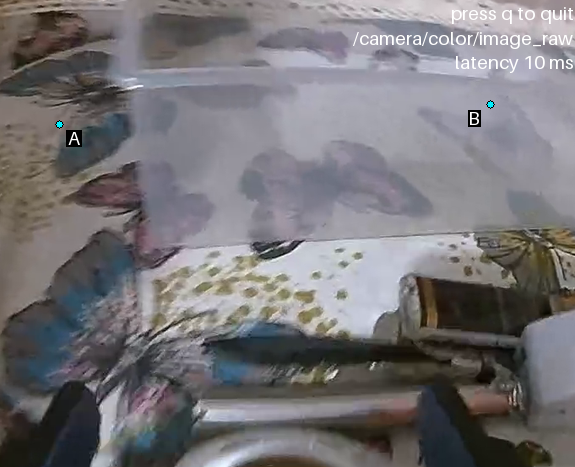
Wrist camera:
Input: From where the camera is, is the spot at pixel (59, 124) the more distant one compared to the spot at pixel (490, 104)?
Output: Yes
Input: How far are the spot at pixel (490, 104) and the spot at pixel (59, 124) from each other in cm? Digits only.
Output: 18.4
